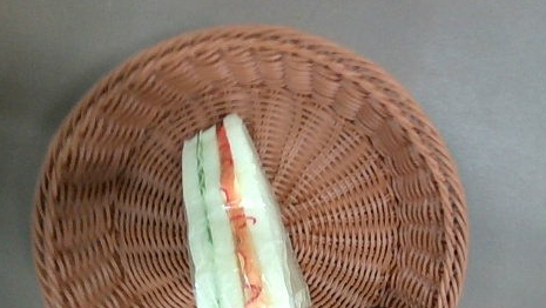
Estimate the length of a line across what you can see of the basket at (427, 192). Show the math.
True size ≈ 29.3 cm
Opposite edges: (33, 231), (467, 231)
Size in the image = 467 − 33 = 434 px
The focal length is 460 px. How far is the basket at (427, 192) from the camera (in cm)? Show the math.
Distance = focal length × true size / size in the image = 460 × 29.3 / 434 = 31.1 cm
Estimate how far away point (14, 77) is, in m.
0.345
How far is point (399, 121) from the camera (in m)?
0.291
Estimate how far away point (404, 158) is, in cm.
31.7
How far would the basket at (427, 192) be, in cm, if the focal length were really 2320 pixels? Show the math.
Distance = focal length × true size / size in the image = 2320 × 29.3 / 434 = 156.6 cm
